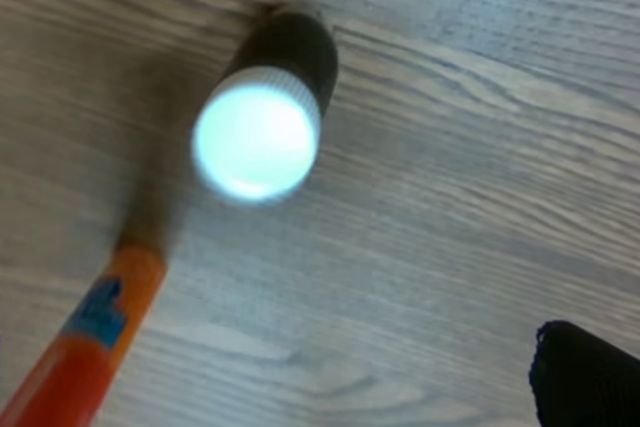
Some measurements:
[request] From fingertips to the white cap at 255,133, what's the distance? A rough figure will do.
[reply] Distance is 2 in.
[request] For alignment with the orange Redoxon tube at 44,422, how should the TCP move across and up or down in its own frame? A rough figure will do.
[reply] It's 3 in to the left and 3 in down in the gripper's frame.
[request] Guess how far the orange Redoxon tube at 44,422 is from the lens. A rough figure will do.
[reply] The depth is 7 in.
